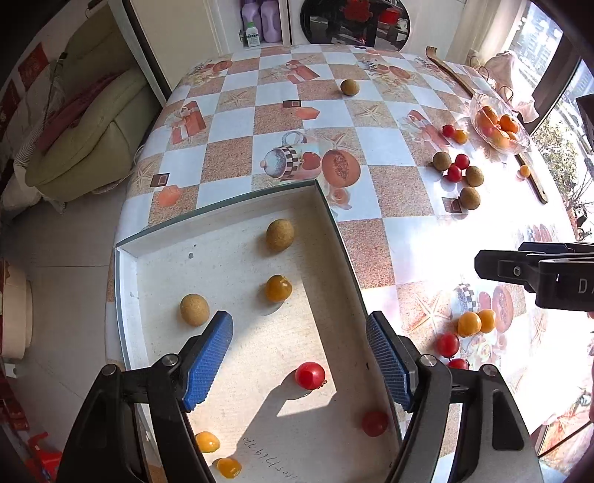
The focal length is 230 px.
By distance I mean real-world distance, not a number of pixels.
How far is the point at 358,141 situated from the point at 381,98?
0.12 m

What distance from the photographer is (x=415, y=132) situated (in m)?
0.25

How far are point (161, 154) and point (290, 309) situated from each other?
0.864ft

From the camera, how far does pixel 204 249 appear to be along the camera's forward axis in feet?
0.68

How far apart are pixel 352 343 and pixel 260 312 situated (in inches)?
3.19

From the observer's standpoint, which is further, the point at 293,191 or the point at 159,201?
the point at 159,201

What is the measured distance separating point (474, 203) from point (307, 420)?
272mm

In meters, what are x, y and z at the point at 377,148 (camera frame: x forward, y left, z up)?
(0.240, -0.093, 0.124)

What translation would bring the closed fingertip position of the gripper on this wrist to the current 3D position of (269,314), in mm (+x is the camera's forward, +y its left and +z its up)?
(55, 24, -15)

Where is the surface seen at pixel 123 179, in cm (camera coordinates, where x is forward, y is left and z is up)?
(93.4, 96.3, 40.5)

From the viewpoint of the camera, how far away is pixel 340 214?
0.22 meters

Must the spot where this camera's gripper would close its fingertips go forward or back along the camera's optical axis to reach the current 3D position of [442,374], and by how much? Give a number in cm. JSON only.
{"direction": "back", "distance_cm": 6.9}

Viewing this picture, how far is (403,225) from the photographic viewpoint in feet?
0.68

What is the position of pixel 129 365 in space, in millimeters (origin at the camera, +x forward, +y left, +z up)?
(144, 150, -99)

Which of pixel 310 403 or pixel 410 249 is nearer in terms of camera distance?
pixel 310 403

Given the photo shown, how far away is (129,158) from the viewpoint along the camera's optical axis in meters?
0.75

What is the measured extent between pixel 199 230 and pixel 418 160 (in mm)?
257

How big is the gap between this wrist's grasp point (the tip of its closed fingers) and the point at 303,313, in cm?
5.6

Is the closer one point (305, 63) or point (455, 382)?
point (455, 382)

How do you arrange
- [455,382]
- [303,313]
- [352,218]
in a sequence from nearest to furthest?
[455,382] → [303,313] → [352,218]

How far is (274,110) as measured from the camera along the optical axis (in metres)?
0.27

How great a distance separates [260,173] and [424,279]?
19.9cm

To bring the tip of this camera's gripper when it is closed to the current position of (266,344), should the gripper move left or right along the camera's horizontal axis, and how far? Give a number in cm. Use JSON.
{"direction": "left", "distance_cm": 2.6}

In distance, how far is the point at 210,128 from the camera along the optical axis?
265mm

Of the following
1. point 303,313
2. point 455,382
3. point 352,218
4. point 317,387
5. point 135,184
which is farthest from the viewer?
point 135,184

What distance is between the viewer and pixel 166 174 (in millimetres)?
240

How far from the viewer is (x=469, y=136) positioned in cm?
24.9
